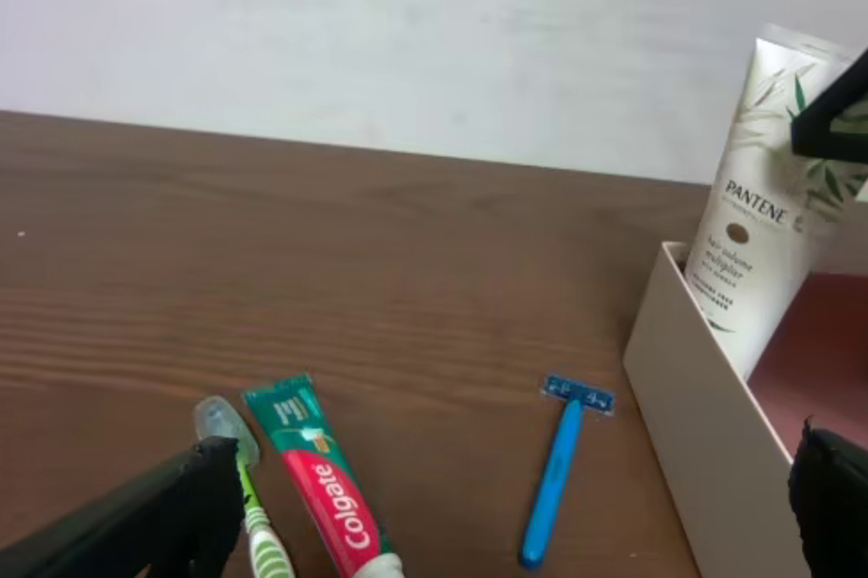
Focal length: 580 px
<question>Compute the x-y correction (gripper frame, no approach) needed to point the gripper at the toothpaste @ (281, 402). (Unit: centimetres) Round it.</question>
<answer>11 centimetres left; 12 centimetres down.</answer>
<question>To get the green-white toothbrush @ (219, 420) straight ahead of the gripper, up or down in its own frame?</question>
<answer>Down.</answer>
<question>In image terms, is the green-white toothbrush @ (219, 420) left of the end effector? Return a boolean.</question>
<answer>True</answer>
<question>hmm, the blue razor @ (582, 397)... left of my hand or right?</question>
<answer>Right.</answer>
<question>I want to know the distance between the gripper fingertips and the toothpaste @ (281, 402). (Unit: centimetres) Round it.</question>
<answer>23 centimetres.</answer>
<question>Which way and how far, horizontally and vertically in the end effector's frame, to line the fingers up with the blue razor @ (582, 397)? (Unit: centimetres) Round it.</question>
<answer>4 centimetres right; 15 centimetres down.</answer>
